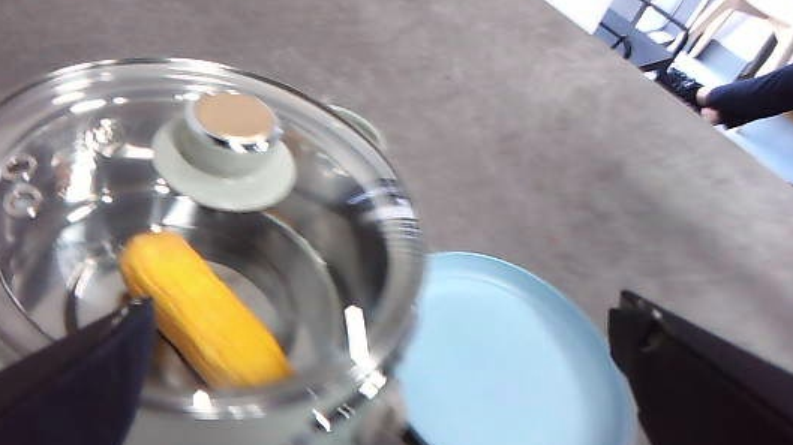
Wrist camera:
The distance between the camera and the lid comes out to sixteen inches.
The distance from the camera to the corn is thirteen inches.
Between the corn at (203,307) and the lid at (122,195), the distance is five inches.
